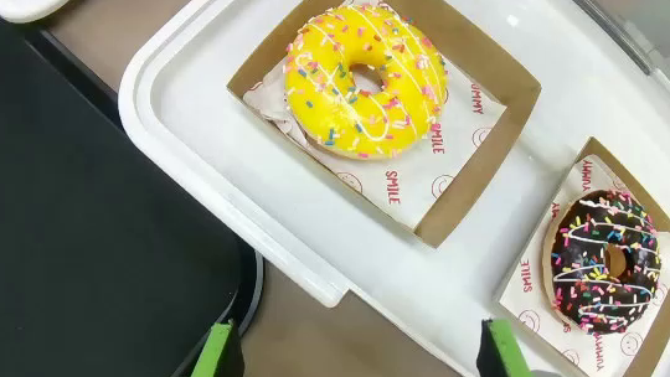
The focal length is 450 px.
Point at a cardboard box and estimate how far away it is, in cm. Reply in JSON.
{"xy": [457, 37], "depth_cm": 26.6}
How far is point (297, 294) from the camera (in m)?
0.249
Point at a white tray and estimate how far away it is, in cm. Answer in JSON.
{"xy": [181, 115], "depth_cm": 24.5}
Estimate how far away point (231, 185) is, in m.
0.234
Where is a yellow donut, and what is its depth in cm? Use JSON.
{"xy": [355, 122], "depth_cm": 22.9}
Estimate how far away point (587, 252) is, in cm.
23.4
